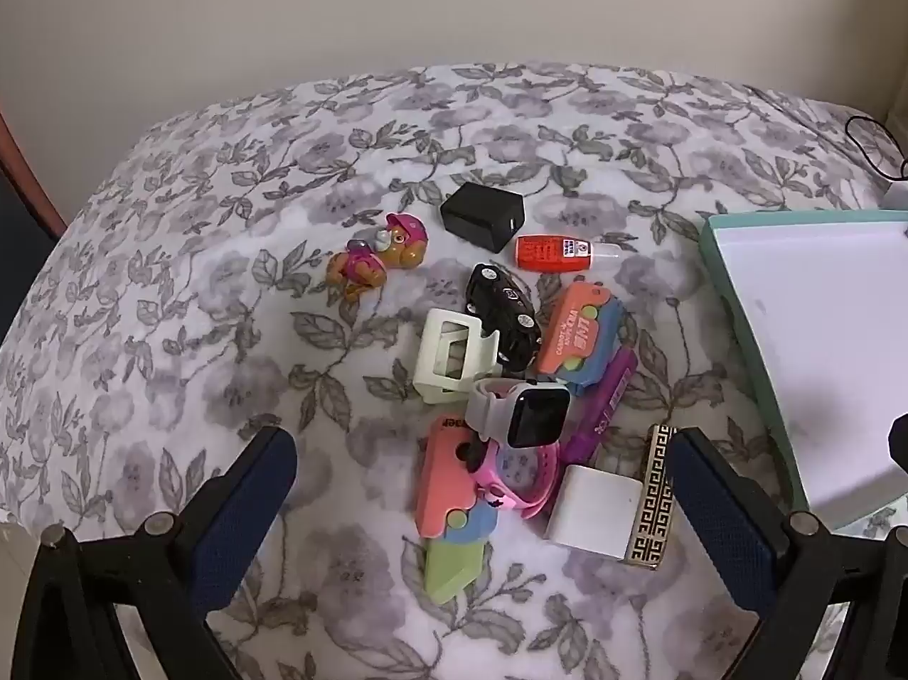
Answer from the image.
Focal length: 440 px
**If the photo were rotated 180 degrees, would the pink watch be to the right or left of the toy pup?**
Left

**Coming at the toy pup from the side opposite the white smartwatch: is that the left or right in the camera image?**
Left

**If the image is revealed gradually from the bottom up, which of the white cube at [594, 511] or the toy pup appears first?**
The white cube

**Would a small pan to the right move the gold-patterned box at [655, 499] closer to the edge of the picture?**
No

